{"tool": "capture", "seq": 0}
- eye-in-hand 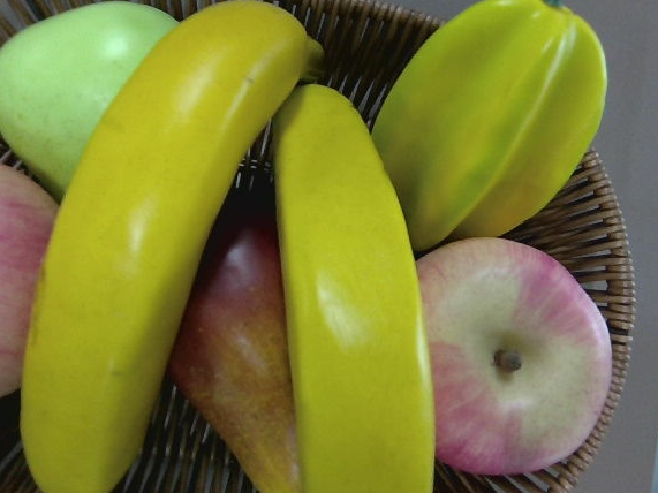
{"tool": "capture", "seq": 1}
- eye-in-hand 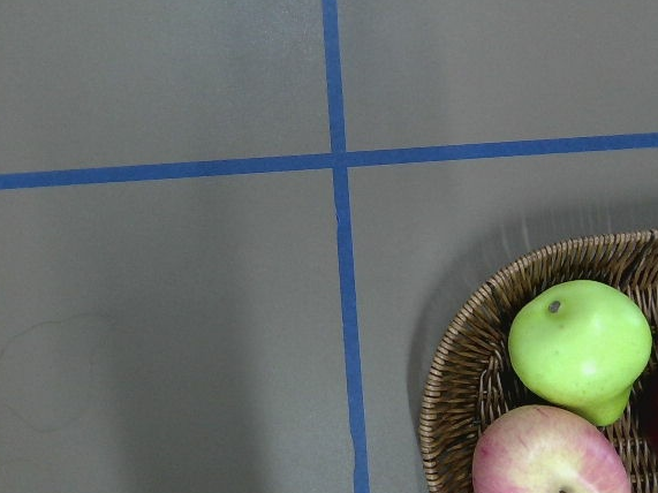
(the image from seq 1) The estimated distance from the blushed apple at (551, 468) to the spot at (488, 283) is 10.2 cm.
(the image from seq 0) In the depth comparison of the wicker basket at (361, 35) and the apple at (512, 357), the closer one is the apple.
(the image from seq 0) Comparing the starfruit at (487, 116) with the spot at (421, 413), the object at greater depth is the starfruit at (487, 116).
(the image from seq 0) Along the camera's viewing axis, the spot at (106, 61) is 16.9 cm out.
